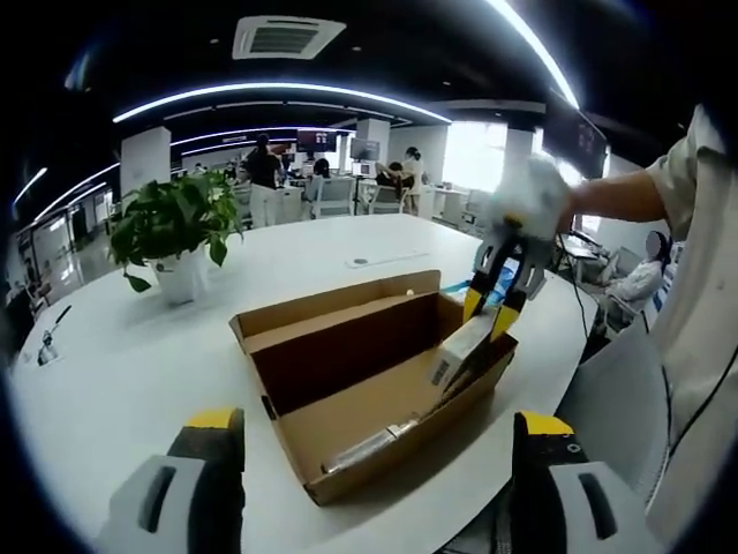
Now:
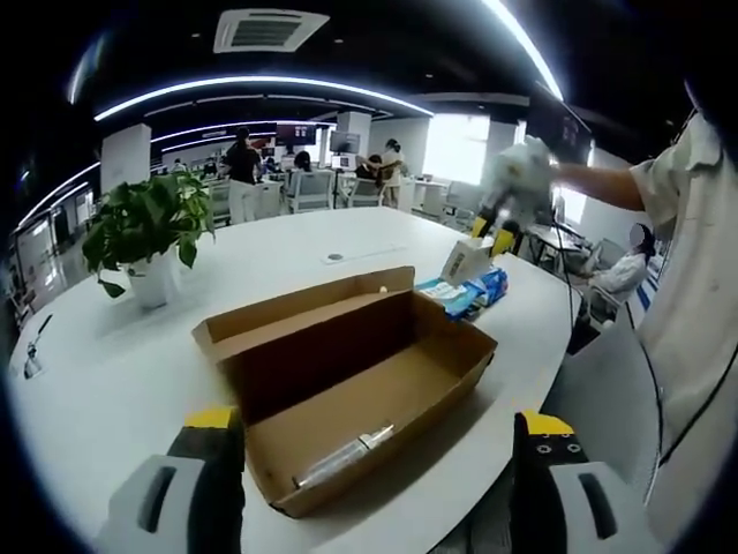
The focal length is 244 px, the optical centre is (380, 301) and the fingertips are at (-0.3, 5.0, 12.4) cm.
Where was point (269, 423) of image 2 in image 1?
[298, 413]
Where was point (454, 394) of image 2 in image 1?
[475, 390]
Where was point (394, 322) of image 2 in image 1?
[421, 323]
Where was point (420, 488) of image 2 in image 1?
[443, 478]
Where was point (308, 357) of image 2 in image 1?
[339, 352]
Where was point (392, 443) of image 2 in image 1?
[417, 434]
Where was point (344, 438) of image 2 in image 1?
[372, 428]
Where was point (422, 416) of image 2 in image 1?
[445, 409]
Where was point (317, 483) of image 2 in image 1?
[349, 465]
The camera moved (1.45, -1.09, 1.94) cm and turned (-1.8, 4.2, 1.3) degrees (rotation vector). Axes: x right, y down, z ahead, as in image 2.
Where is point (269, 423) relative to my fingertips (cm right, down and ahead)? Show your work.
Same point in image 1: (298, 413)
Lens distortion: too large to triangulate
Depth ≈ 24.1 cm
Right of the camera ≈ -13.2 cm
Down from the camera ≈ 14.4 cm
Offset = (right, down, depth) - fingertips = (-13.2, 14.4, 24.1) - (-0.3, 5.0, 12.4) = (-12.9, 9.4, 11.7) cm
Between the fingers? no
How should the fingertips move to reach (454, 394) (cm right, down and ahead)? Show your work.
Same point in image 1: (475, 390)
Lens distortion: too large to triangulate
Depth ≈ 23.7 cm
Right of the camera ≈ 7.9 cm
Down from the camera ≈ 9.8 cm
Offset = (right, down, depth) - fingertips = (7.9, 9.8, 23.7) - (-0.3, 5.0, 12.4) = (8.2, 4.8, 11.3) cm
Between the fingers? no
